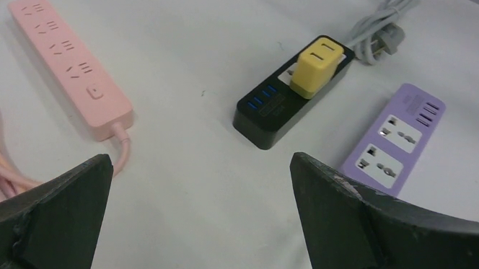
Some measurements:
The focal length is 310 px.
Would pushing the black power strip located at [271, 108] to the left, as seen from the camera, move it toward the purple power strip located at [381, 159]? no
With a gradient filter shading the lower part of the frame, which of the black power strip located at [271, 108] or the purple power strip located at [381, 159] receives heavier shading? the purple power strip
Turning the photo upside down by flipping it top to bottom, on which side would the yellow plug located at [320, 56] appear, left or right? right
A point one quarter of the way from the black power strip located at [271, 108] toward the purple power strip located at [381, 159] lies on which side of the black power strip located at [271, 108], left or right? right
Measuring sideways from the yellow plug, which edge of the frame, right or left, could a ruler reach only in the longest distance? left
